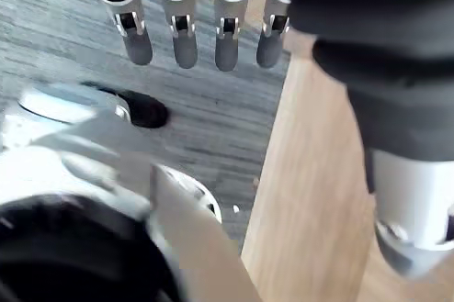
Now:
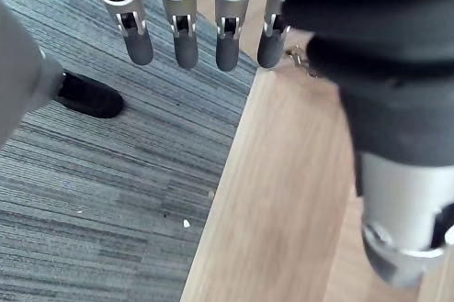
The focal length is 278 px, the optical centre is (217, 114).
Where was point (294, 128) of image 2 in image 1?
[333, 113]
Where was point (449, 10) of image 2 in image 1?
on the gripper
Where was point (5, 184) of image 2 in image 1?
hidden
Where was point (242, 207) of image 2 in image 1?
[286, 193]
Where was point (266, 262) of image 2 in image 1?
[311, 237]
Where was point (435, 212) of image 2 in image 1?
on the gripper
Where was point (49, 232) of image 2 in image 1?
hidden
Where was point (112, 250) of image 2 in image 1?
hidden
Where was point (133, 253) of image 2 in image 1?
hidden
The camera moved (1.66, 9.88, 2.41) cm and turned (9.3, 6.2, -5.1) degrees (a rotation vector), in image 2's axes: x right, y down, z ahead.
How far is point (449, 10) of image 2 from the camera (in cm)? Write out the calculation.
Same point in image 1: it moves with the camera, so can't triangulate
Depth ≈ 3.8 cm
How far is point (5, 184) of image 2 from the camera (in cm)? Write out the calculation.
Same point in image 1: hidden, so can't triangulate
Depth ≈ 48.4 cm
